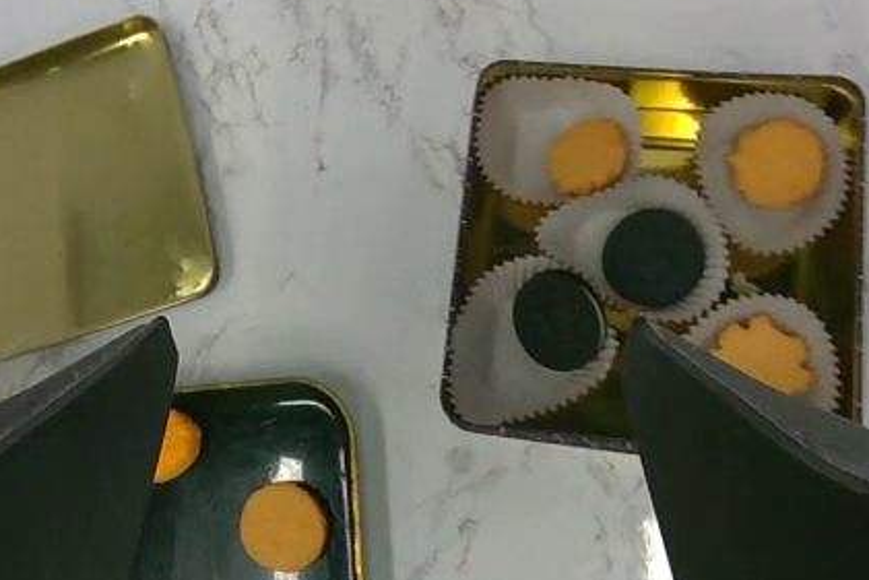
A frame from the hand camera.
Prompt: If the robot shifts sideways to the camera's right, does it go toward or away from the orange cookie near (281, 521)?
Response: away from

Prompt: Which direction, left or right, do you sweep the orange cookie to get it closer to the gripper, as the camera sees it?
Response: right

